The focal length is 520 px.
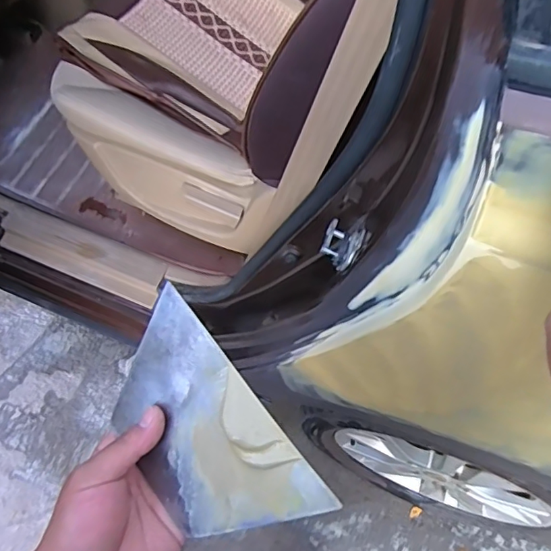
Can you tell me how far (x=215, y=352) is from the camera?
0.341 metres

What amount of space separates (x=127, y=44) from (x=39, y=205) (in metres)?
0.457

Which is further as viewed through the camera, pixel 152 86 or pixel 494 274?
pixel 152 86

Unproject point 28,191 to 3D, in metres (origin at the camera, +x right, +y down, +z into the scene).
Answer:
(-0.621, -0.211, 1.284)

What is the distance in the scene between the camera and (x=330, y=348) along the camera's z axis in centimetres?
63.3

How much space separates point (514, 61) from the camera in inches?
13.11

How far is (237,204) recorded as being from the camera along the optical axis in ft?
3.123

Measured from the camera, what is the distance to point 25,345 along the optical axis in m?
1.481

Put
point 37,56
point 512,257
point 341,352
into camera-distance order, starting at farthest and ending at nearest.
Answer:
point 37,56 > point 341,352 > point 512,257

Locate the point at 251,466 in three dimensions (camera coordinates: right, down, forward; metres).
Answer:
(-0.015, 0.124, 0.327)

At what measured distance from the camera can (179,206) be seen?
1.007 m

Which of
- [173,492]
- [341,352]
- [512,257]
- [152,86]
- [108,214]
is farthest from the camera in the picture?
[108,214]

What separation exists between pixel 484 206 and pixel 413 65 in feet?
0.412

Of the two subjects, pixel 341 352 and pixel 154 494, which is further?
pixel 341 352

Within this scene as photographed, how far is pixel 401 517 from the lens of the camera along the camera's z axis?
50.16 inches

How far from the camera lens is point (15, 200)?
1.217 metres

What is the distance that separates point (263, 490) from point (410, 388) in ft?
1.103

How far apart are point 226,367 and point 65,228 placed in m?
0.981

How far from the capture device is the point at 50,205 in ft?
4.109

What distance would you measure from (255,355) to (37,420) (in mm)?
878

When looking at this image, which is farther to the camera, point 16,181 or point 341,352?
point 16,181

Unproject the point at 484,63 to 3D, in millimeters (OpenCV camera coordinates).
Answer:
(141, -144, 367)

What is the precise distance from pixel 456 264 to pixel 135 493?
12.06 inches
